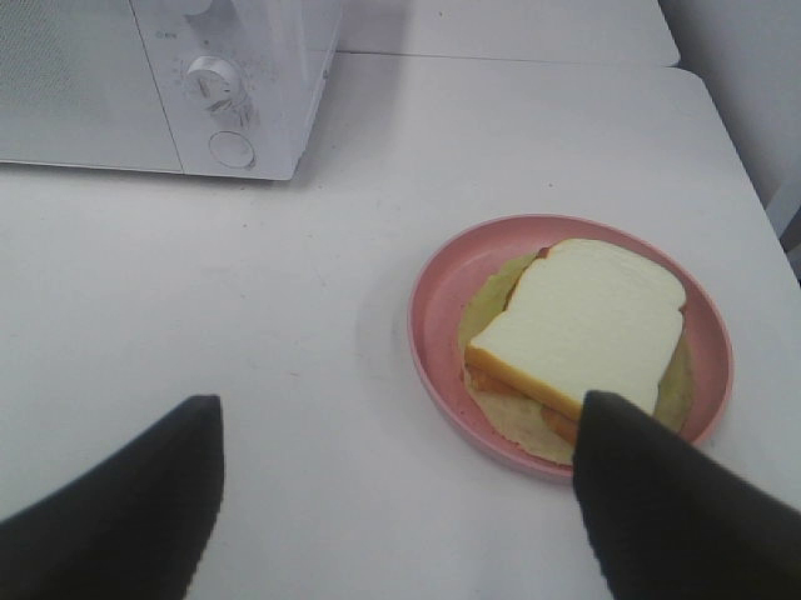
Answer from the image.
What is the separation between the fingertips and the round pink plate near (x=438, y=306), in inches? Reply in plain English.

From the end effector fingertips to the round pink plate near (x=438, y=306) it is 12.8 inches.

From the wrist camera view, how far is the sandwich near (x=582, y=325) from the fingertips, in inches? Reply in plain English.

Right now, the sandwich near (x=582, y=325) is 11.3 inches from the gripper tips.

